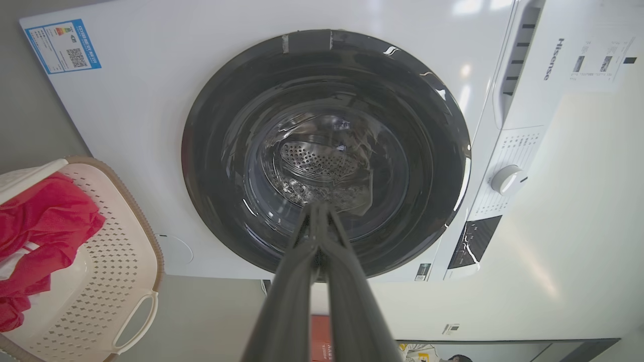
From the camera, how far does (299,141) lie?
1.453ft

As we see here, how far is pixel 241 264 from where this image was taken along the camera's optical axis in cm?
60.8

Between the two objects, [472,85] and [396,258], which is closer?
[472,85]

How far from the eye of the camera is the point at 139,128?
1.353 feet

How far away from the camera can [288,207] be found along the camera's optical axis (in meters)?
0.516

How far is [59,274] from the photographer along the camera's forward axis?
1.311ft

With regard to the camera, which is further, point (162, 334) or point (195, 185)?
point (162, 334)

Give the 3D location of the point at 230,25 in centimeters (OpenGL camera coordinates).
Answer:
(-11.9, 20.1, -32.2)

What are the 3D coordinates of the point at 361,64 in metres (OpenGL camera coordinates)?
(0.056, 0.146, -0.320)

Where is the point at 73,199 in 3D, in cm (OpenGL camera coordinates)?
(-36.7, -3.8, -35.0)

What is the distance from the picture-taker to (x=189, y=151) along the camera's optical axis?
39.8 centimetres

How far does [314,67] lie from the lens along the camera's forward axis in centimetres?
32.6

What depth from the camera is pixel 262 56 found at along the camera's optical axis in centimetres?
31.5

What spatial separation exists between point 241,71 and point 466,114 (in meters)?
0.337

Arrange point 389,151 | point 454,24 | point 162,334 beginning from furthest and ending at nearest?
point 162,334 → point 389,151 → point 454,24

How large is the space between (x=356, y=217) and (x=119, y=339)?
48.7 centimetres

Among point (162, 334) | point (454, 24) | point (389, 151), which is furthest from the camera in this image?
point (162, 334)

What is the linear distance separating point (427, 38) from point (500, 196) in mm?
328

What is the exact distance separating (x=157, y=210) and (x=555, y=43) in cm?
74.5

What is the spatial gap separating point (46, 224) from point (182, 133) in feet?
0.721

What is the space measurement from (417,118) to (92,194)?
0.516m

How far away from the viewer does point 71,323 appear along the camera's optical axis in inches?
15.65

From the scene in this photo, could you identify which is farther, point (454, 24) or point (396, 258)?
point (396, 258)
